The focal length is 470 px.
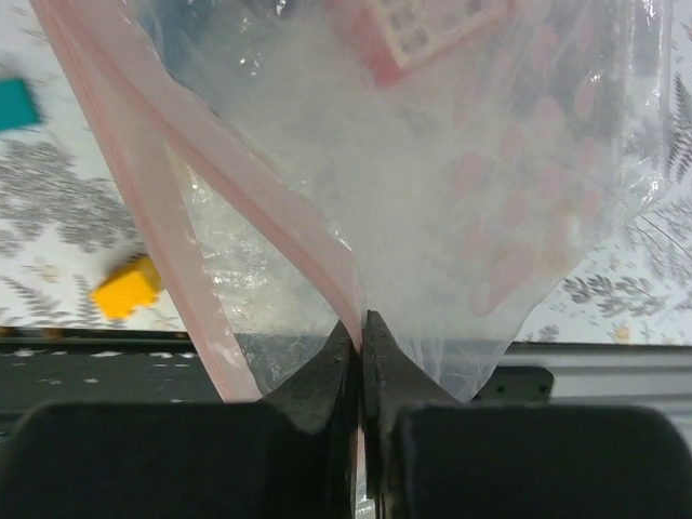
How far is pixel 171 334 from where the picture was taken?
0.32 meters

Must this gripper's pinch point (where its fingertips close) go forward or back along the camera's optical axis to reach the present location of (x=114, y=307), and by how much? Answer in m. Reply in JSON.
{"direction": "forward", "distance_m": 0.131}

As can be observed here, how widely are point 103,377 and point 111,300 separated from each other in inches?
2.95

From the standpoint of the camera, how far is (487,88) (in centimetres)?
31.6

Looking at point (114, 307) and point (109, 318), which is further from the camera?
point (109, 318)

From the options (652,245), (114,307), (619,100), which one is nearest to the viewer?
(114,307)

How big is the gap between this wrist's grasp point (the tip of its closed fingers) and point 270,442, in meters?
0.12

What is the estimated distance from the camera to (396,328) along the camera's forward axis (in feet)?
1.16

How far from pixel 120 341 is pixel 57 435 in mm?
315

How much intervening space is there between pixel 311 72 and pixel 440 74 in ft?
0.28

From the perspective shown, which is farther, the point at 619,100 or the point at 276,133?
the point at 619,100

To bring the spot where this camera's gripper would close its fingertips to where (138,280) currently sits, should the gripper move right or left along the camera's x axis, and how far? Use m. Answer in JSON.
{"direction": "left", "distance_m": 0.127}

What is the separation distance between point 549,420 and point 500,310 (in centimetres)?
35.1

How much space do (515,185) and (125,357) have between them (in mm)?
299

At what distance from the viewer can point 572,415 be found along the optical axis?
1.31 inches

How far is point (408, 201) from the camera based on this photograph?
328mm

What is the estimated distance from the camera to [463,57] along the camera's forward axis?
0.31m

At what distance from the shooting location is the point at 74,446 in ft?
0.11

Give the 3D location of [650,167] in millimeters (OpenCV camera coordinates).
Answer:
(240, -73, 356)

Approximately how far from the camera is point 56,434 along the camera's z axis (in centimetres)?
3.4

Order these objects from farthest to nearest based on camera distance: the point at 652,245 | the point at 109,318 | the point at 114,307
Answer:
the point at 652,245 > the point at 109,318 > the point at 114,307

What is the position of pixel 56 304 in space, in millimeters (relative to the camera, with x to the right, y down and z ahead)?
(-184, 29, 302)

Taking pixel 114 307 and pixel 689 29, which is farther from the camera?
pixel 689 29

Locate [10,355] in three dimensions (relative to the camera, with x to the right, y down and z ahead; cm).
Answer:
(-21.5, 6.1, 30.5)

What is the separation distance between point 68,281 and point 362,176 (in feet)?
0.66

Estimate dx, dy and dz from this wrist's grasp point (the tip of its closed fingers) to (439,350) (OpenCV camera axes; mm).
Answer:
(69, 52, 215)

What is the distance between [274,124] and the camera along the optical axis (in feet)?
0.97
